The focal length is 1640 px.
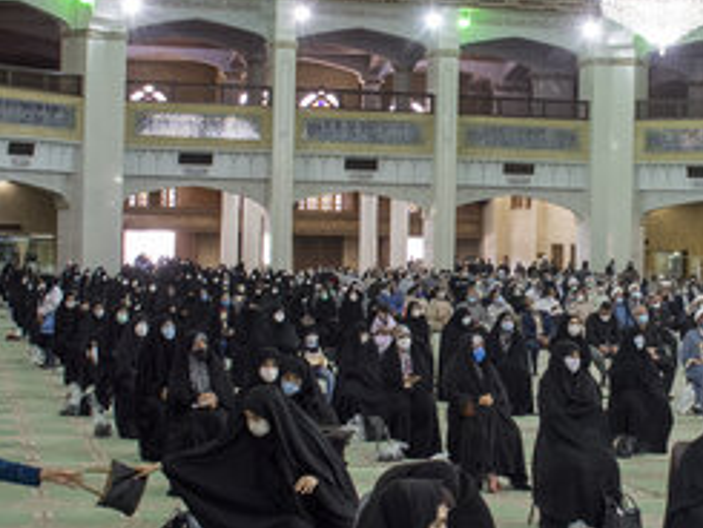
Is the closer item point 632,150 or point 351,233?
point 632,150

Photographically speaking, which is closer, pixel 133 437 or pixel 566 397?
pixel 566 397

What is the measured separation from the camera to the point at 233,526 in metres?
6.88

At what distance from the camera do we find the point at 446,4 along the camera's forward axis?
111ft

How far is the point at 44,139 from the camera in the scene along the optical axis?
1261 inches

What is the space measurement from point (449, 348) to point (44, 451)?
163 inches

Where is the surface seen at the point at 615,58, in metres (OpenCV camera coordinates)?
(5.47, -4.28, 33.70)

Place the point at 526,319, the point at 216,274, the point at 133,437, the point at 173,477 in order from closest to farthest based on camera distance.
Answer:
1. the point at 173,477
2. the point at 133,437
3. the point at 526,319
4. the point at 216,274

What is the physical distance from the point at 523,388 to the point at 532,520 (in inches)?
207

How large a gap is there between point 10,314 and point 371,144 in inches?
325

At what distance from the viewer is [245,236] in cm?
4024

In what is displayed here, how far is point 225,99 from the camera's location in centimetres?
4013

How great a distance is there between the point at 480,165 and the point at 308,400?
85.2 ft

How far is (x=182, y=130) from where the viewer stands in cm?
3323

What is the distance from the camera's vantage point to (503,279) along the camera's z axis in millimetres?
26606

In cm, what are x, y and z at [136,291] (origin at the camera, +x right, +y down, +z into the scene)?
(-264, 34, 2085)

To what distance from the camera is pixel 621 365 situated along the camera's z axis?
12.2 m

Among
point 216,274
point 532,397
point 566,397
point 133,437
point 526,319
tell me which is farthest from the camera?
point 216,274

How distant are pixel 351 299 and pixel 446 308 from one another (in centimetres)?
307

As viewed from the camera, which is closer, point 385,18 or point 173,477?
point 173,477

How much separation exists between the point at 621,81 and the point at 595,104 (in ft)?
2.36

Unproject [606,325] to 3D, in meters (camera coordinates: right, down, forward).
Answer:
(2.32, 0.56, 14.75)

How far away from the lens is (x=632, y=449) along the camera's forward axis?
1217 cm
